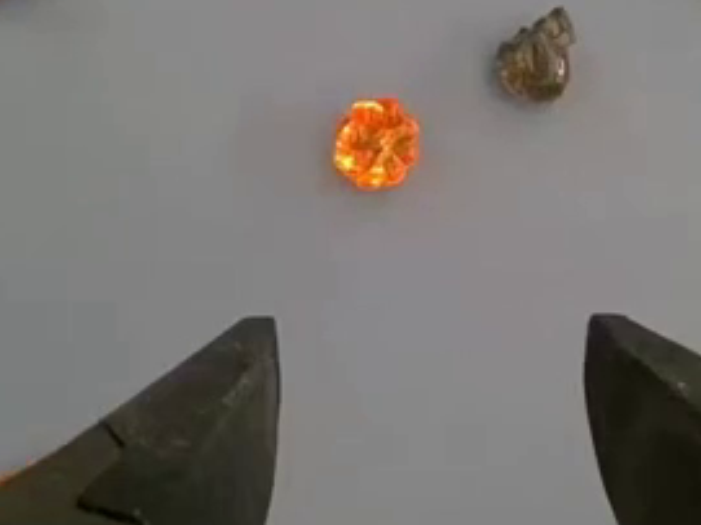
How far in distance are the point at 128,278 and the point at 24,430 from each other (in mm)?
43

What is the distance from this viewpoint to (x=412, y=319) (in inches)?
8.89

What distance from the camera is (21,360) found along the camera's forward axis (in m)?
0.201

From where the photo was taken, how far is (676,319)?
9.73 inches

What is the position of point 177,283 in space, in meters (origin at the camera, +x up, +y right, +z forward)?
(-0.005, -0.043, 0.210)

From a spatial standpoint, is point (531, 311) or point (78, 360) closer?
point (78, 360)

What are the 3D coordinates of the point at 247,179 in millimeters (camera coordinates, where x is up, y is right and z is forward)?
(21, -26, 214)

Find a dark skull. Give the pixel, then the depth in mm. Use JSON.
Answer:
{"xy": [536, 58], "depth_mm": 221}

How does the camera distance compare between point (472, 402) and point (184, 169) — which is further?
point (472, 402)

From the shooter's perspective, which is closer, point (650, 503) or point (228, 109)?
point (650, 503)

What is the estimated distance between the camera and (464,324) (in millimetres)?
230

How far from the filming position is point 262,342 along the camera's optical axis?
9.7 centimetres

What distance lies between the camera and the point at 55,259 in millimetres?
202

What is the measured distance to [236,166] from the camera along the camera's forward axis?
21.4 cm

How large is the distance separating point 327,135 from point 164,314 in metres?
0.062

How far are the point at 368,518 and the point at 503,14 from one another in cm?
14.2

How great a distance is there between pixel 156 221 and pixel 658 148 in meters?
0.145

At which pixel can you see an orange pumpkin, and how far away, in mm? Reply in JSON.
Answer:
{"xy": [376, 146], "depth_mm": 214}

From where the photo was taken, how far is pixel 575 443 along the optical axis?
239 mm
